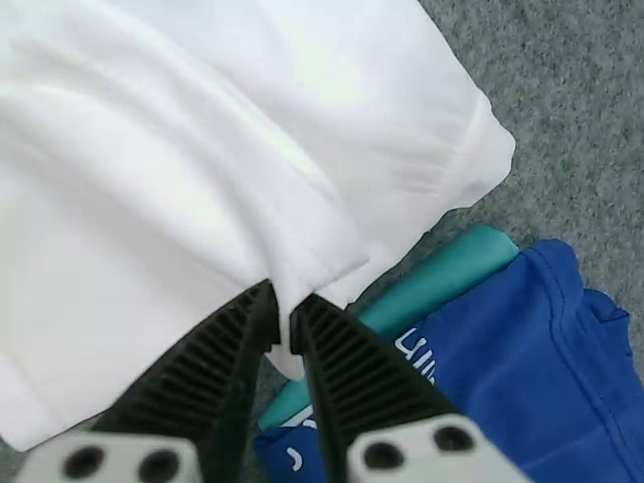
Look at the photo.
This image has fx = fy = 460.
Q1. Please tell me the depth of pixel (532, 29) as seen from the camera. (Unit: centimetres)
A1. 22.2 cm

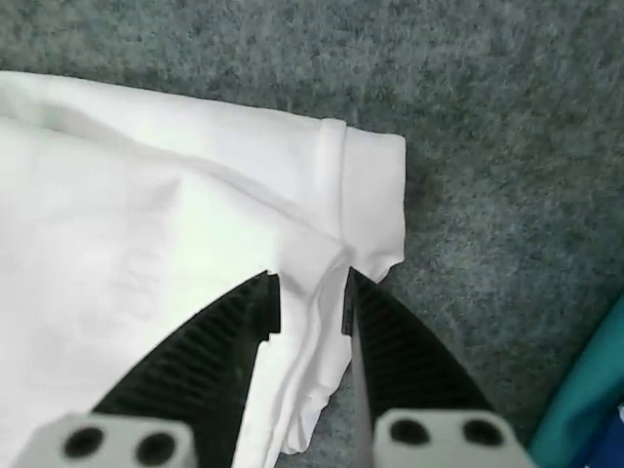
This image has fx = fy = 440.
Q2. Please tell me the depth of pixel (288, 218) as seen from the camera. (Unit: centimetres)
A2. 14.4 cm

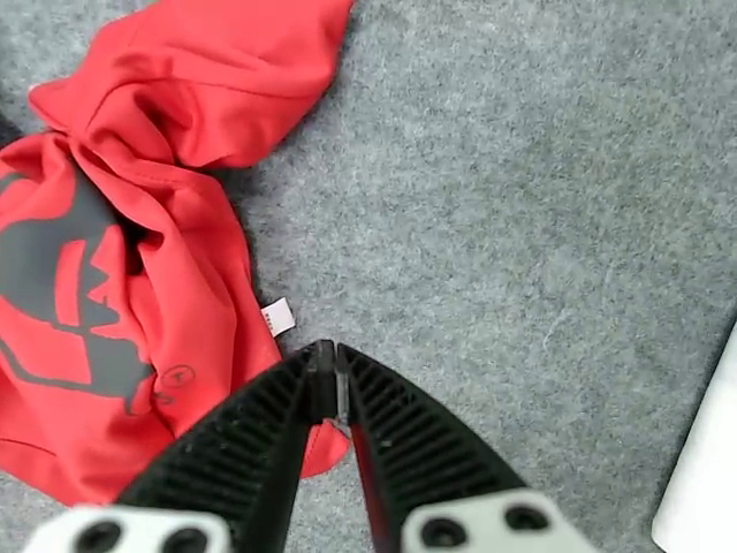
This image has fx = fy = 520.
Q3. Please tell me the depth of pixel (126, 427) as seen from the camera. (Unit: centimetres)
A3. 18.9 cm

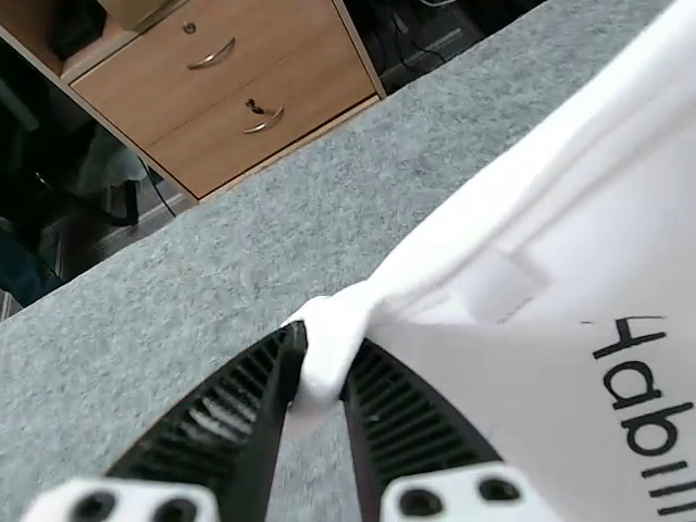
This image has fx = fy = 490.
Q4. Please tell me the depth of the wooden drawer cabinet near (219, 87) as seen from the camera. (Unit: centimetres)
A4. 107.3 cm

